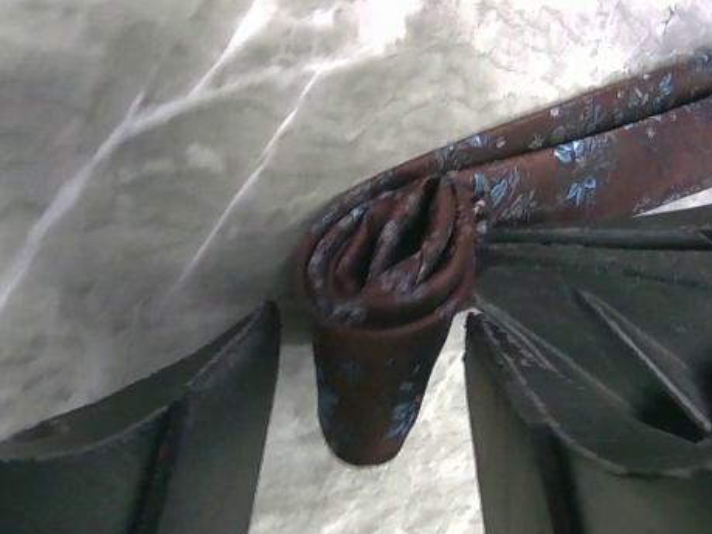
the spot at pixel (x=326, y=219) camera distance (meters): 0.154
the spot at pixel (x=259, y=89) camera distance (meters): 0.132
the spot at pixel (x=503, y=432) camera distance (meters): 0.093
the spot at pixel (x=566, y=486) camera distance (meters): 0.059
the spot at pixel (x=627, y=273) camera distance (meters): 0.143
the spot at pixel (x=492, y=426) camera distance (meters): 0.103
